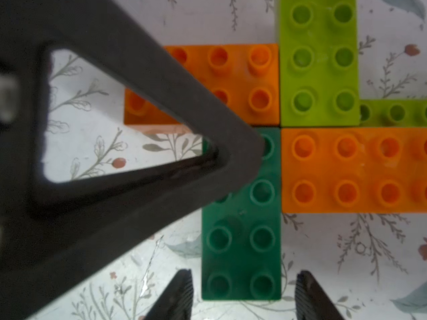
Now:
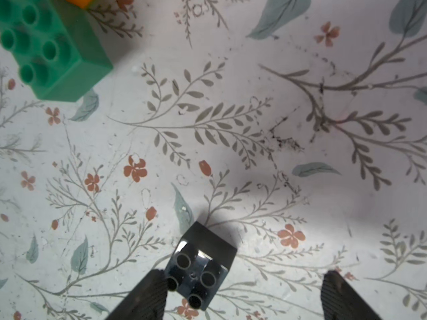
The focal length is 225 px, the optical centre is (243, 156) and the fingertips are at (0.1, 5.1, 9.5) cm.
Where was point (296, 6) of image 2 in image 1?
out of view
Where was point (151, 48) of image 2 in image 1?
[299, 245]
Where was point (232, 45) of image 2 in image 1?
[375, 298]
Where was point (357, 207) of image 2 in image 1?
out of view
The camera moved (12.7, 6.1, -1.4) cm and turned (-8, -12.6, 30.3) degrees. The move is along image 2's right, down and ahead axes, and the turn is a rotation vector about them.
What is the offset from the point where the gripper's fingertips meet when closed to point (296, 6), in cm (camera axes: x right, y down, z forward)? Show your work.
Match in image 1: out of view, so can't triangulate
Depth by eye ~ 11.3 cm
Right of the camera ~ 2.6 cm
Down from the camera ~ -7.0 cm
From the fingertips = (right, down, depth) - fingertips = (2.6, -7.0, 11.3) - (0.1, 5.1, 9.5) = (2.5, -12.1, 1.8) cm
Between the fingers? no
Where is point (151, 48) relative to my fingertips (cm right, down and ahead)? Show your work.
Match in image 1: (299, 245)
Lens distortion: small
Without the rotation = (299, 245) rotated by (8, 12.6, -30.3) degrees = (383, 163)
Disparity in x = 383 - 151 = 232 px
Pixels from centre = 383 - 243 = 140 px
Depth = (focal length * move right - pixels from centre * move ahead) / disparity = (225 * 12.7 - 140 * (-1.4)) / 232 = (2857.5 - (-196)) / 232 = 3053.5 / 232 = 13.2 cm
Right of the camera ~ -5.5 cm
Down from the camera ~ -5.9 cm
From the fingertips = (right, down, depth) - fingertips = (-5.5, -5.9, 13.2) - (0.1, 5.1, 9.5) = (-5.6, -11.0, 3.7) cm
Between the fingers? no
